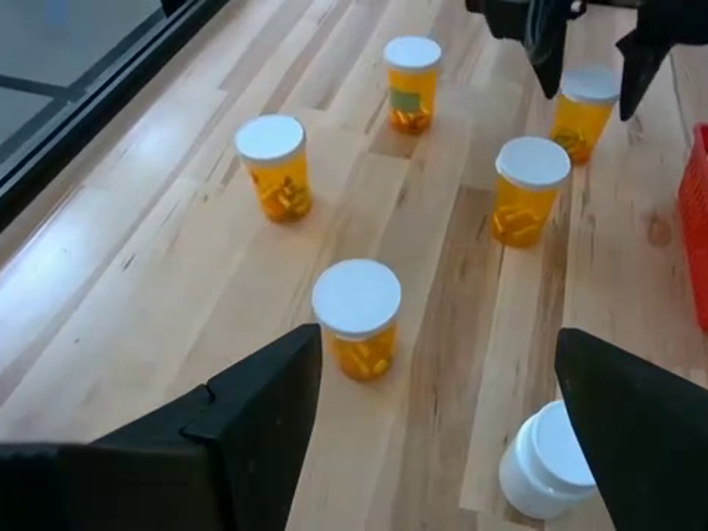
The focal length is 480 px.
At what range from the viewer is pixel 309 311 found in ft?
1.034

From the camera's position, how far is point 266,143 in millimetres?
316

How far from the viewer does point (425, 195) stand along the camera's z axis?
1.207 feet

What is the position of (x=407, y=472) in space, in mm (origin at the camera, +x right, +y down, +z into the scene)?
(29, 110, 251)

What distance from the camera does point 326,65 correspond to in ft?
1.585

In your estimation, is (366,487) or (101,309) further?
(101,309)

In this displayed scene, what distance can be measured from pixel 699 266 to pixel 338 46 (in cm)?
39.5

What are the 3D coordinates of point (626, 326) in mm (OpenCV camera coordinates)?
(174, 39, 288)

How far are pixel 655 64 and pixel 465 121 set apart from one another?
15.9cm

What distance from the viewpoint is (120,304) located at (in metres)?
0.331

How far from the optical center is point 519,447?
209mm

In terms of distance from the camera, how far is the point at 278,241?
0.352m

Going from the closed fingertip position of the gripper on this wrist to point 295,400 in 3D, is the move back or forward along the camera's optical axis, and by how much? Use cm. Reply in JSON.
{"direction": "back", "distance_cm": 2.1}

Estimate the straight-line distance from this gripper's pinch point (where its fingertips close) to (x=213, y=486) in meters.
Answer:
0.063

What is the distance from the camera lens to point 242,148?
12.37 inches

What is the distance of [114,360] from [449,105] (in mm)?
336

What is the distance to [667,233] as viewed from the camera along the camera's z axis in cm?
32.8

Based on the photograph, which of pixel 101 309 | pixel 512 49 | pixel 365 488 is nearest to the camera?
pixel 365 488

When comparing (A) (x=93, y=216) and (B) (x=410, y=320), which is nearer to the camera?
(B) (x=410, y=320)

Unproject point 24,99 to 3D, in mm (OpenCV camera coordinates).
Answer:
(-1256, -636, 1961)

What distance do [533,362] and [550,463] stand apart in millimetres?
104

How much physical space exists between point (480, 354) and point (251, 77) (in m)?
0.352

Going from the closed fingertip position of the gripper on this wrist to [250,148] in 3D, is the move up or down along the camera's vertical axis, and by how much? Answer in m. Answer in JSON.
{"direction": "up", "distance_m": 0.095}

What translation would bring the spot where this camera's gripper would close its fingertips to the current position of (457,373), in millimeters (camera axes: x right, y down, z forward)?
(41, 45, 173)

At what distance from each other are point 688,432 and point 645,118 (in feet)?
1.432

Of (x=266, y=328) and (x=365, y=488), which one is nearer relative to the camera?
(x=365, y=488)

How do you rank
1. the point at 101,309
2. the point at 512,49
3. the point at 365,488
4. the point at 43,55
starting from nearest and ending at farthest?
the point at 365,488 → the point at 101,309 → the point at 512,49 → the point at 43,55
